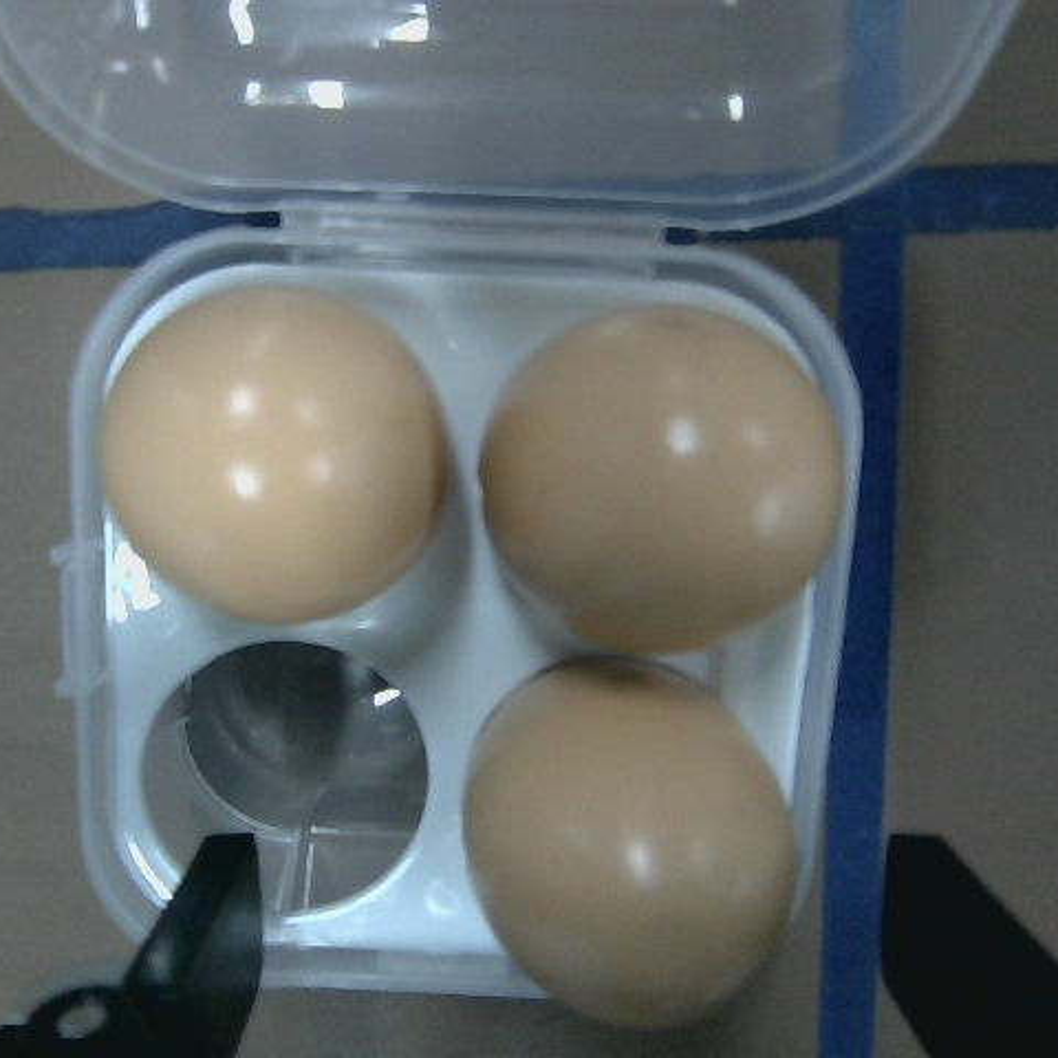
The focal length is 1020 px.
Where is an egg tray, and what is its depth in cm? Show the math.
Pixel: (474, 298)
Endpoints: (438, 990), (467, 232)
Apparent size = sqrt((467 - 438)**2 + (990 - 232)**2) = 759 px
Real size ~ 10.8 cm
Distance from the camera = focal length * real size / apparent size = 1020 * 10.8 / 759 = 14.5 cm
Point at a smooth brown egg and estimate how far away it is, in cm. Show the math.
Pixel: (627, 825)
Endpoints: (522, 686), (729, 996)
Apparent size = sqrt((729 - 522)**2 + (996 - 686)**2) = 373 px
Real size ~ 4.5 cm
Distance from the camera = focal length * real size / apparent size = 1020 * 4.5 / 373 = 12.3 cm
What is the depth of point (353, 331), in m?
0.117
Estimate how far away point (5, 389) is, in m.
0.166
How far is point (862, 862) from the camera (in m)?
0.177
